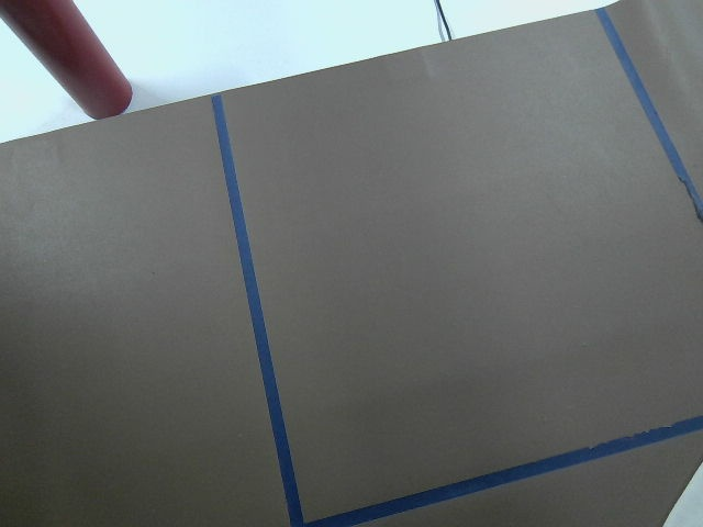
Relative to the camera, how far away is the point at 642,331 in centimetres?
42.2

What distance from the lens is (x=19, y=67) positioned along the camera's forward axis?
0.63 m

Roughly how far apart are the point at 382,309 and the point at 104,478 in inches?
10.13

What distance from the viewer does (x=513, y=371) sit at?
1.362ft

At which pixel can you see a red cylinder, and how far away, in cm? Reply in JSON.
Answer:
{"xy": [66, 54], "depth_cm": 50.8}

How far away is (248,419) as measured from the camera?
16.12 inches

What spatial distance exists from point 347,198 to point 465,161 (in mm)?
114

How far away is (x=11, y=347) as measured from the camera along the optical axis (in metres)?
0.43

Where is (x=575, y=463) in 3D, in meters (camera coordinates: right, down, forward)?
(0.171, 0.152, 0.393)

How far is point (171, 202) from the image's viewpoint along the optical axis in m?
0.47

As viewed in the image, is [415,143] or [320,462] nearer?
[320,462]

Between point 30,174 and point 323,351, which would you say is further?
point 30,174

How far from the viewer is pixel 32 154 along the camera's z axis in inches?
19.27

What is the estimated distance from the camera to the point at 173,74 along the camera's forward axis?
2.076 feet

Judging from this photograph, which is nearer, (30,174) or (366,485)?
(366,485)

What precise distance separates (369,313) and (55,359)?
0.27 metres

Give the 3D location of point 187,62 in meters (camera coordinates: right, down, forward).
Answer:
(-0.206, -0.256, 0.639)

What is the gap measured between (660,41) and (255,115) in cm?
41.1
